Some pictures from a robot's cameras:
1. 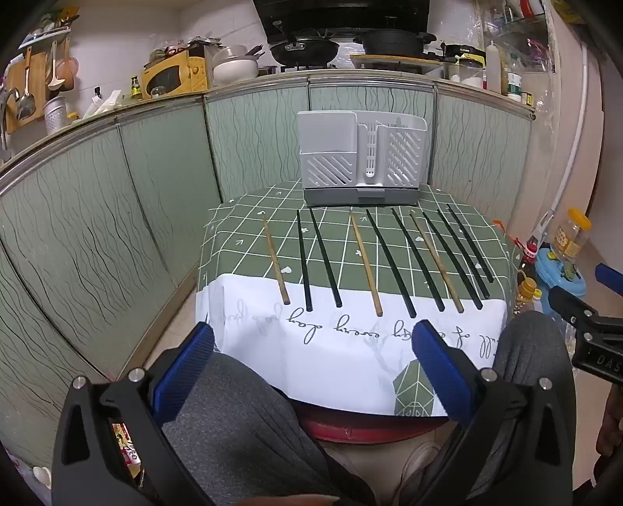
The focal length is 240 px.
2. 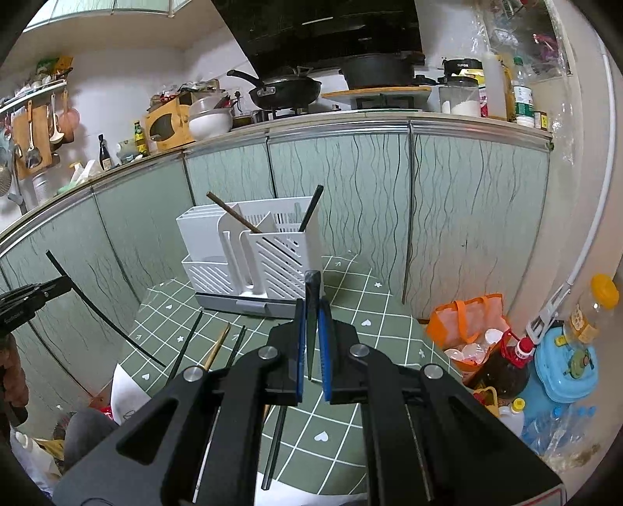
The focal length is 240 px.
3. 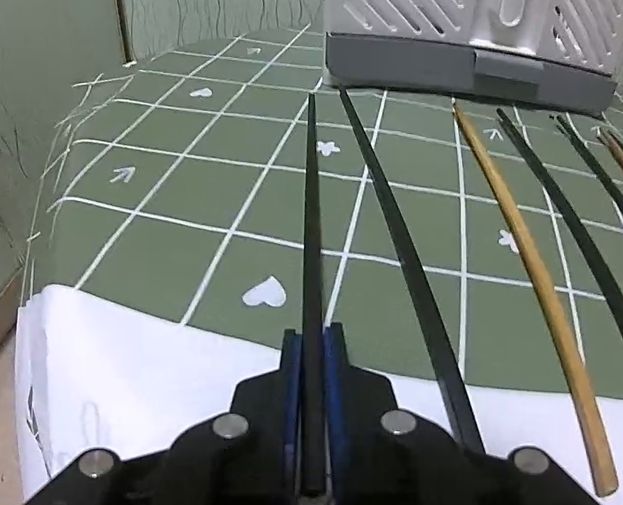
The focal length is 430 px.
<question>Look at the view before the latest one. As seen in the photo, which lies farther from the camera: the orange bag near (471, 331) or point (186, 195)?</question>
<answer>It would be point (186, 195).</answer>
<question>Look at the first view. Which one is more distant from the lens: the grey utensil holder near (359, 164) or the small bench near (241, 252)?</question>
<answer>The grey utensil holder is deeper.</answer>
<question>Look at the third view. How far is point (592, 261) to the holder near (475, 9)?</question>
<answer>About 18.9 centimetres apart.</answer>
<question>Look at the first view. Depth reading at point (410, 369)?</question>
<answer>It's 20.5 centimetres away.</answer>
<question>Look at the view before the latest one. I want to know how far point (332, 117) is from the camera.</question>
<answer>Maybe 60.9 centimetres.</answer>
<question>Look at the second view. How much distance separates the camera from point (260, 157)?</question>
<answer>Depth: 76.2 centimetres.</answer>
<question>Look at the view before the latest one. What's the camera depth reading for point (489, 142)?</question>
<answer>Its depth is about 44.7 centimetres.</answer>
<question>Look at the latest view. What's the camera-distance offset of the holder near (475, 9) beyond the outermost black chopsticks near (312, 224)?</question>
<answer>Roughly 6.2 centimetres farther from the camera.</answer>
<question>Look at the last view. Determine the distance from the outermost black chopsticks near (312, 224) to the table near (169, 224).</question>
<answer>About 6.3 centimetres apart.</answer>
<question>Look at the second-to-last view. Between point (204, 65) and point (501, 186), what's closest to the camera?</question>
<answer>That would be point (501, 186).</answer>
